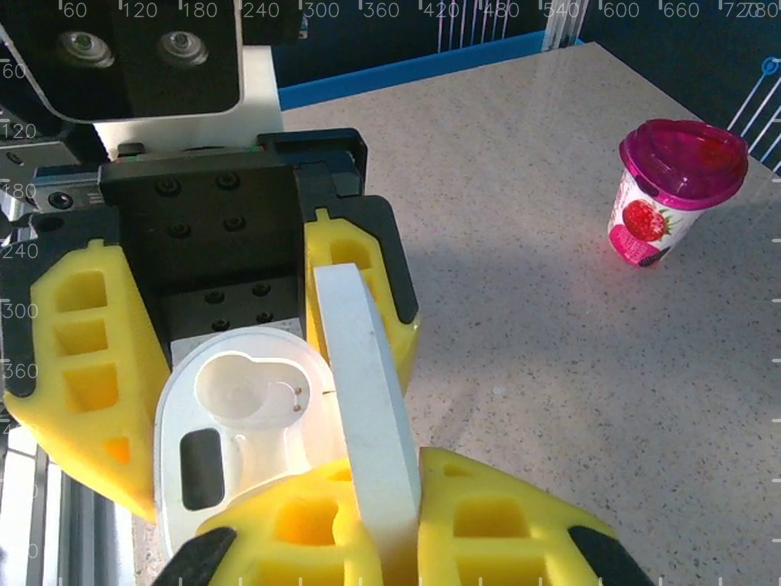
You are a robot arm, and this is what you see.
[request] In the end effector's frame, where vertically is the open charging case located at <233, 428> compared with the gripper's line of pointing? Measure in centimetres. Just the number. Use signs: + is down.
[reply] -0.5
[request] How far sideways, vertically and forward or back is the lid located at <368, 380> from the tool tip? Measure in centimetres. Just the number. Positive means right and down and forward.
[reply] [-0.5, -3.0, -0.9]
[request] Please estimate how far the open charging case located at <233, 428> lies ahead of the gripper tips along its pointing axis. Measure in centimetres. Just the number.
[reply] 0.8
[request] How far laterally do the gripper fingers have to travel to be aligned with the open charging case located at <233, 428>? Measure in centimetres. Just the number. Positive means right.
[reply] -3.4
